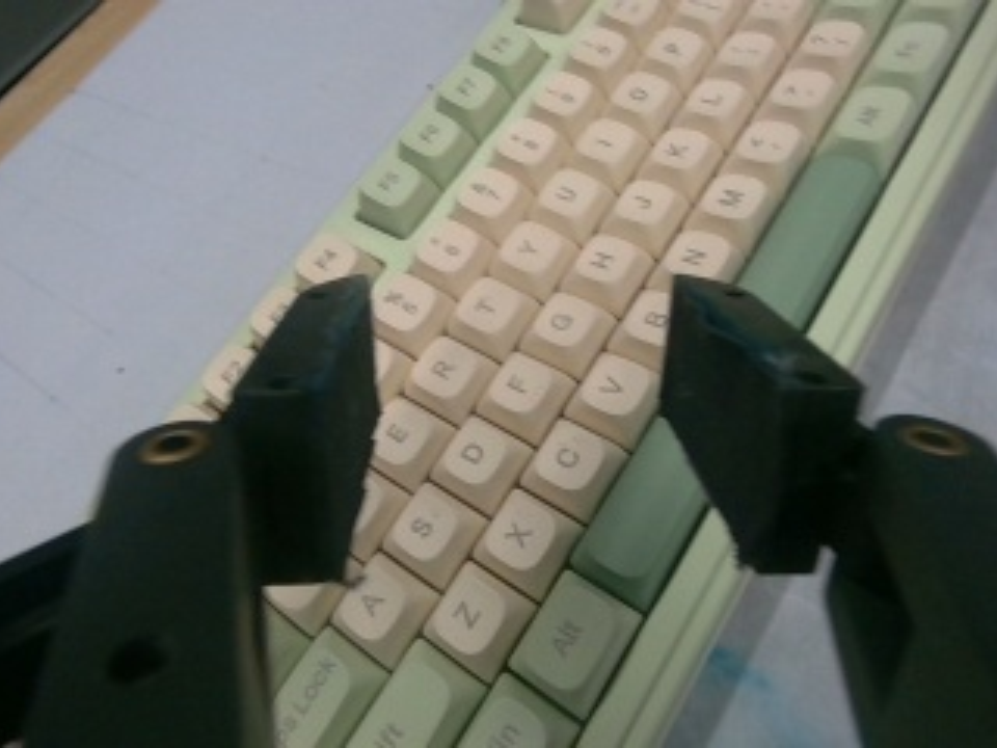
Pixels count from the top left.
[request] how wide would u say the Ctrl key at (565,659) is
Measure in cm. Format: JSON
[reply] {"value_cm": 1.7}
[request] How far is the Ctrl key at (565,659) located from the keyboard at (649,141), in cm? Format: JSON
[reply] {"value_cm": 13.2}
